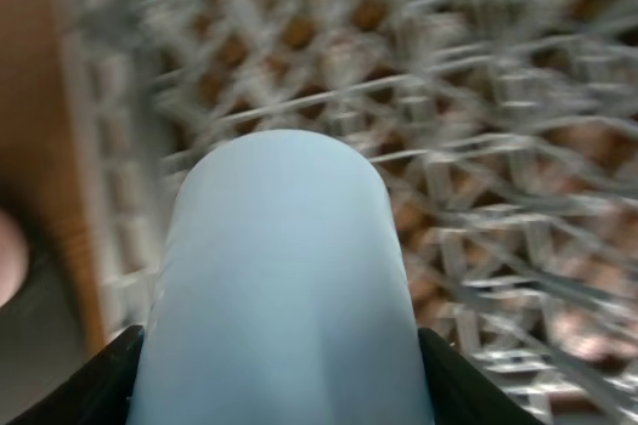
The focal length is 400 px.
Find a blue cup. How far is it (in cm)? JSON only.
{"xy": [284, 279], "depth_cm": 7.6}
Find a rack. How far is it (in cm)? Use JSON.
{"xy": [491, 170], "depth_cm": 26.9}
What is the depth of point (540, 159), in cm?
26.1
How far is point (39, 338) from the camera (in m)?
0.37
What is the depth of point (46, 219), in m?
0.37
